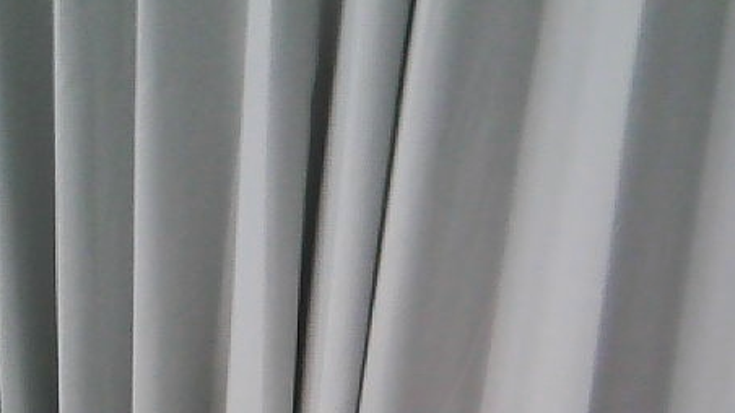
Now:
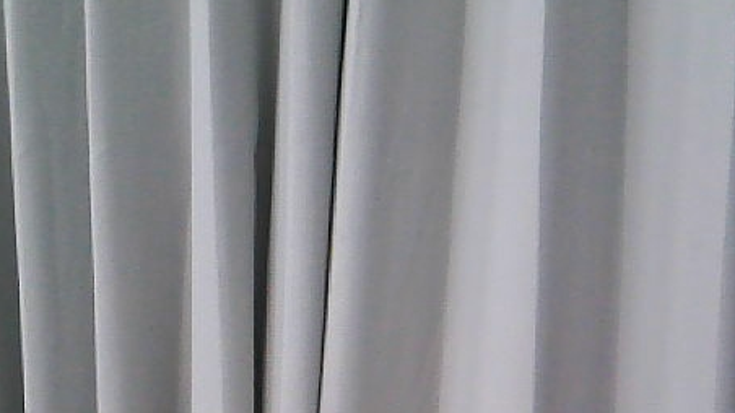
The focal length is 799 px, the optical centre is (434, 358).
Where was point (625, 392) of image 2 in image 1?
[682, 385]
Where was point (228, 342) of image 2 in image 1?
[268, 312]
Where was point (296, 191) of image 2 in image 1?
[345, 156]
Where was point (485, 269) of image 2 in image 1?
[541, 247]
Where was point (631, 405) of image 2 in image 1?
[689, 399]
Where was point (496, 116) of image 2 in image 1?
[563, 83]
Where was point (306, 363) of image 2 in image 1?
[348, 338]
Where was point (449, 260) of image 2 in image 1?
[503, 236]
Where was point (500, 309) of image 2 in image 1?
[554, 292]
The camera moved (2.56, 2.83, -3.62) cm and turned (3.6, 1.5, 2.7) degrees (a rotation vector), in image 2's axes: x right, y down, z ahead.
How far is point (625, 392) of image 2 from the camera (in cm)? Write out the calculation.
In image 1: (682, 385)
Lens distortion: small
Corrected for the turn = (682, 385) rotated by (-3.6, -1.5, -2.7) degrees = (662, 424)
Disparity in x = 662 - 625 = 37 px
Pixels from centre = 662 - 434 = 228 px
Depth = (focal length * move right - pixels from centre * move ahead) / disparity = (799 * 2.56 - 228 * (-3.62)) / 37 = (2045.44 - (-825.36)) / 37 = 2870.8 / 37 = 77.6 cm
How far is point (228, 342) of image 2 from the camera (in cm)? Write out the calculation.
In image 1: (268, 312)
Lens distortion: small
Corrected for the turn = (268, 312) rotated by (-3.6, -1.5, -2.7) degrees = (245, 371)
Disparity in y = 371 - 342 = 29 px
Pixels from centre = 371 - 358 = 13 px
Depth = (focal length * move down - pixels from centre * move ahead) / disparity = (799 * 2.83 - 13 * (-3.62)) / 29 = (2261.17 - (-47.06)) / 29 = 2308.23 / 29 = 79.6 cm
